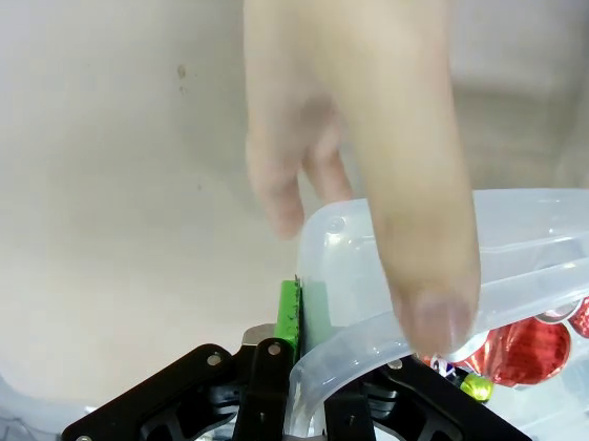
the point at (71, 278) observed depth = 33 centimeters
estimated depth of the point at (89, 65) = 24 centimeters
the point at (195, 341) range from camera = 38 centimeters
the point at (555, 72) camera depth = 27 centimeters
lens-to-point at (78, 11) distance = 22 centimeters
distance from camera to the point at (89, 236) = 31 centimeters
